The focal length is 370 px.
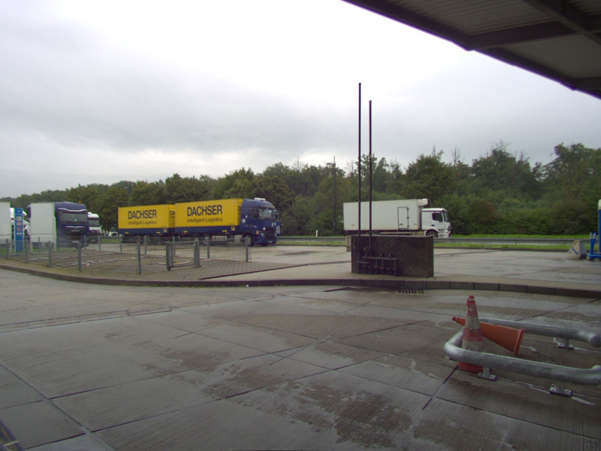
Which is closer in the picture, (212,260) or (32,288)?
(32,288)

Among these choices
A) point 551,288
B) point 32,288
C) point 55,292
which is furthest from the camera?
point 32,288

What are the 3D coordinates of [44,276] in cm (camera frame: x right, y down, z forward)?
(-848, 164, 1194)

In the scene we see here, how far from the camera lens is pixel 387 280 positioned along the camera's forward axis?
9.47m

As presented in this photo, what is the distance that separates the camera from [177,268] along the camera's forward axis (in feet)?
40.1

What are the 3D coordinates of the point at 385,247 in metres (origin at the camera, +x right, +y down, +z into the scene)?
(2.29, 0.59, 10.32)

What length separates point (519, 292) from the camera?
8.32 m

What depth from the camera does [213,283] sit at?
9.44 meters

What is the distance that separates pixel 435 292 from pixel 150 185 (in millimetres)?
61292

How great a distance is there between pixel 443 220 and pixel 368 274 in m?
27.2

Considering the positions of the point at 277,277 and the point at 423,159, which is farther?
the point at 423,159

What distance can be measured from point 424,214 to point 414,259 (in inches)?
1082

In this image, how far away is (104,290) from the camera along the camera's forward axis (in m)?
9.16

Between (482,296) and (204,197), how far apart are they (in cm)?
5809

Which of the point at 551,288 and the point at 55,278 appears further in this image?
the point at 55,278

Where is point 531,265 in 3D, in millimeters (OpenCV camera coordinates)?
(8707, 1454, 14736)

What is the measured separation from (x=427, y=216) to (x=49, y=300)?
33.0m

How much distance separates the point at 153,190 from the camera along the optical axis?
63.7 meters

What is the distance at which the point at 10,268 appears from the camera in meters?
14.2

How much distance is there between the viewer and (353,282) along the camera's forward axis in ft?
31.3

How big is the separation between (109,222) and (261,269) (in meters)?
65.3

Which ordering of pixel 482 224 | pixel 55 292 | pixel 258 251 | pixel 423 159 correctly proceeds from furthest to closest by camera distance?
pixel 423 159 → pixel 482 224 → pixel 258 251 → pixel 55 292

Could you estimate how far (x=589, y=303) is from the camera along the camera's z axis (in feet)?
24.0
